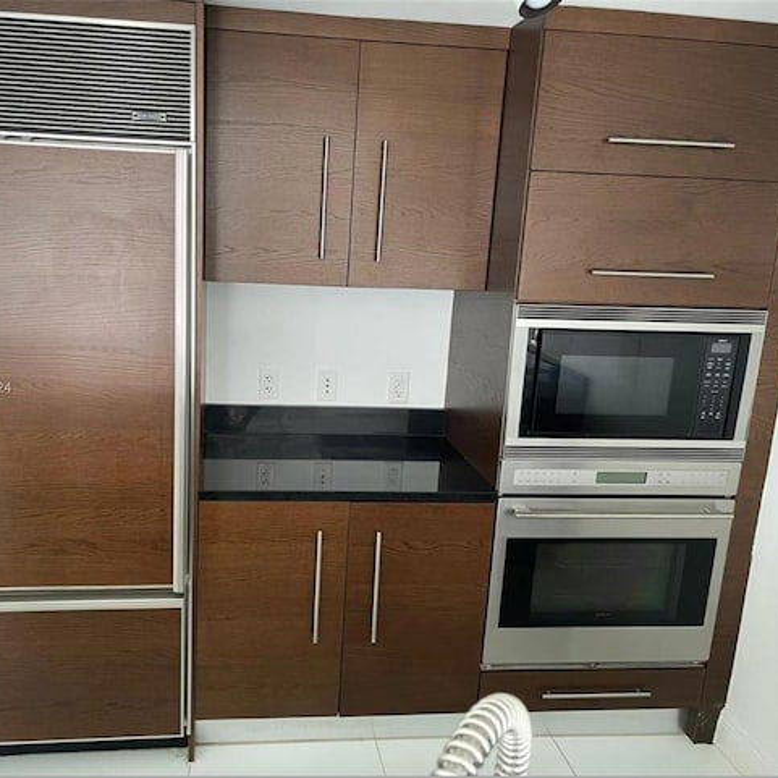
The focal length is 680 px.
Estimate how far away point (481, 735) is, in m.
0.706
